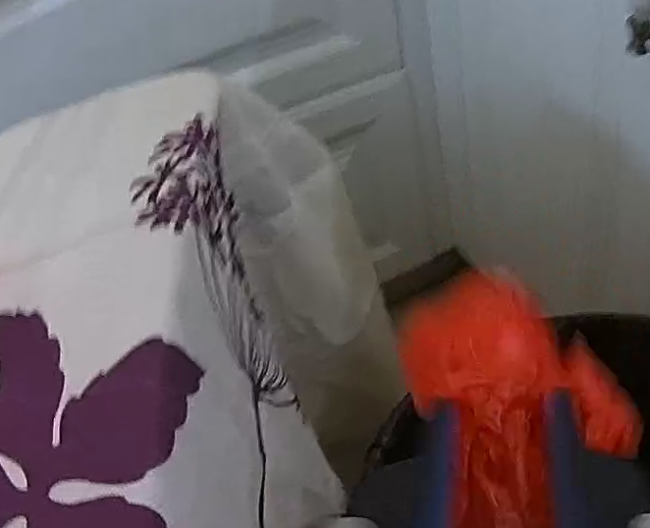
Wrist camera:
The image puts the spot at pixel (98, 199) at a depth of 8.8 in.
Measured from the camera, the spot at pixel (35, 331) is 6.9 in away.
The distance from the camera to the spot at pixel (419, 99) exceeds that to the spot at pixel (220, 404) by 21.3 in.
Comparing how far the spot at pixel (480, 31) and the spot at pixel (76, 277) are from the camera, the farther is the spot at pixel (480, 31).
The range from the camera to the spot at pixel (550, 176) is 20.9 in.
